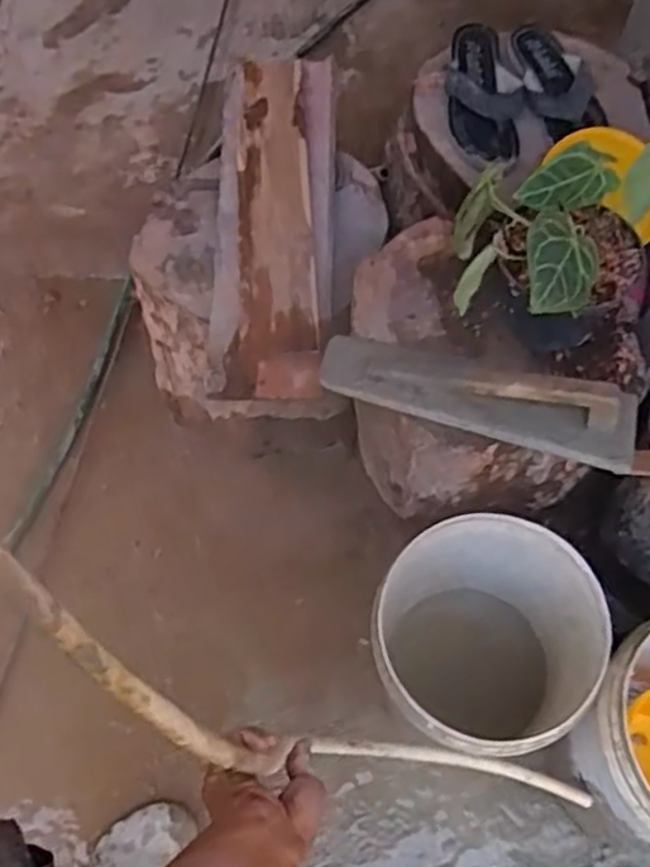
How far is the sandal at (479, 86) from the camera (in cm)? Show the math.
Edge pixels: (479, 22), (489, 163)
Physical size ~ 20.6 cm
Size in the image = sqrt((489 - 479)**2 + (163 - 22)**2) = 141 px
Focal length ~ 810 px
Distance = focal length * physical size / size in the image = 810 * 20.6 / 141 = 118.3 cm
